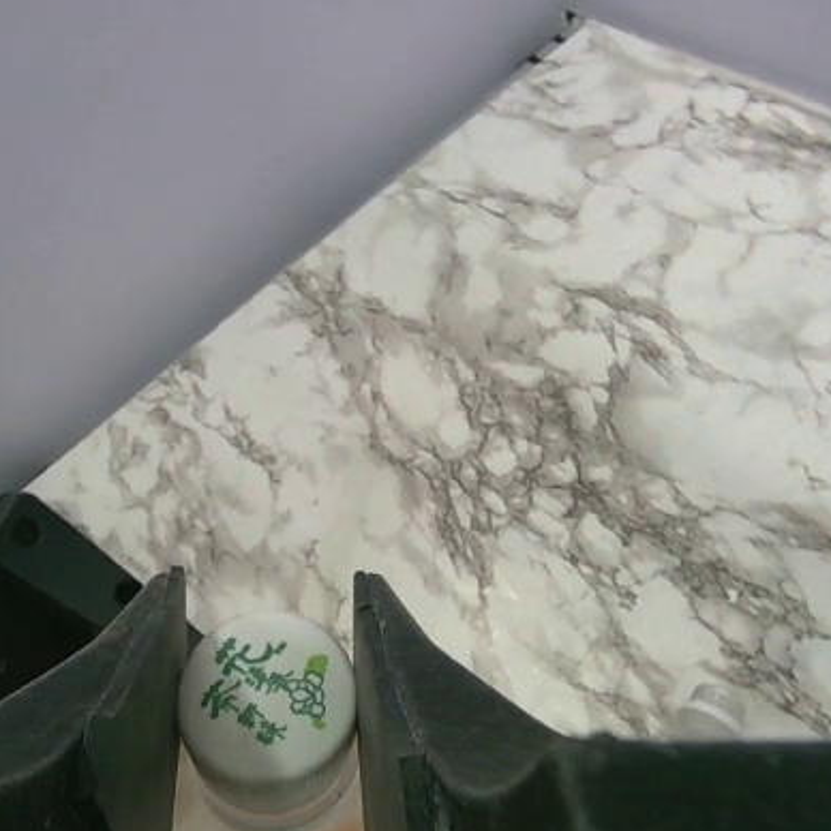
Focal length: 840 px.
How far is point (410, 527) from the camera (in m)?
0.60
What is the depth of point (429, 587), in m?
0.57
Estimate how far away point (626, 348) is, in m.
0.59
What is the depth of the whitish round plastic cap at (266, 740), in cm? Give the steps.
True size: about 3.1 cm
Edges: (266, 615), (266, 814)
Size in the image = 814 - 615 = 199 px
Depth = focal length * true size / size in the image = 840 * 3.1 / 199 = 13.1 cm
